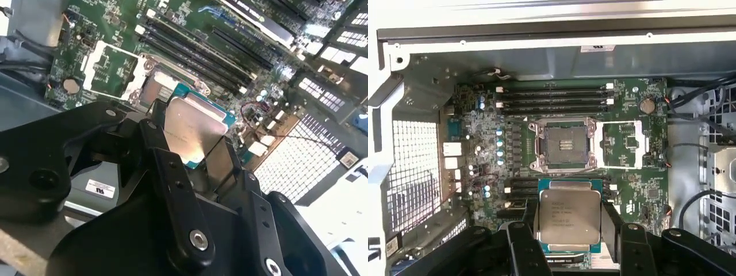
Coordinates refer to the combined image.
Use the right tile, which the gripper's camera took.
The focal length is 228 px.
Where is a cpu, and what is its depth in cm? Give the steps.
Position in the image: (569, 216)
Edge pixels: (567, 251), (568, 180)
Size in the image = sqrt((568 - 567)**2 + (251 - 180)**2) = 71 px
Actual size ~ 5.0 cm
Distance from the camera = focal length * actual size / size in the image = 228 * 5.0 / 71 = 16.1 cm
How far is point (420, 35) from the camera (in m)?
0.168
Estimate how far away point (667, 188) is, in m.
0.321
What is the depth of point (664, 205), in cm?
32.2
